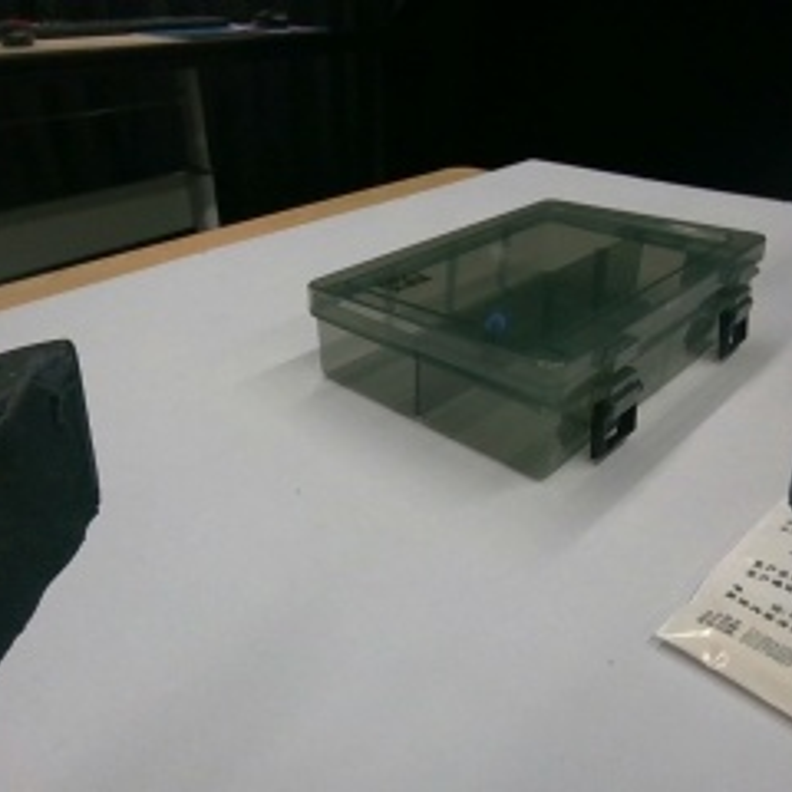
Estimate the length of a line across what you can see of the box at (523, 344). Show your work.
Actual span: about 20.1 cm
Opposite edges: (370, 396), (758, 267)
Apparent span = sqrt((758 - 370)^2 + (396 - 267)^2) = 409 px
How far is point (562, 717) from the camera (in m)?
0.18
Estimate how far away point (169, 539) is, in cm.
24.6
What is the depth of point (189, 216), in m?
1.90
